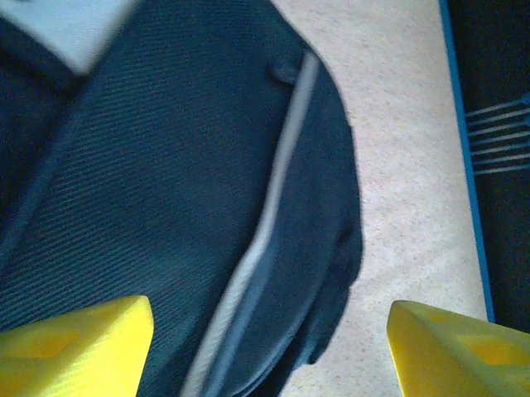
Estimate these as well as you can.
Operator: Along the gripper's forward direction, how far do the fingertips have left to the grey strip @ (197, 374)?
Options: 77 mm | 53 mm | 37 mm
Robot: 37 mm
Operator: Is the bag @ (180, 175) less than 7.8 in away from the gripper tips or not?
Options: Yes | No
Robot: Yes
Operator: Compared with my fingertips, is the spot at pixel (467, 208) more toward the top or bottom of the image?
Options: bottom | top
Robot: top
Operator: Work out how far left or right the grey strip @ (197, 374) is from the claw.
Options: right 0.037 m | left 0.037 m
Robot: left 0.037 m
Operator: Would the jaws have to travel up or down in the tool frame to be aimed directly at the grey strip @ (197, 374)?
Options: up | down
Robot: down
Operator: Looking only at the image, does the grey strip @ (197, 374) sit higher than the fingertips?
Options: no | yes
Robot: no
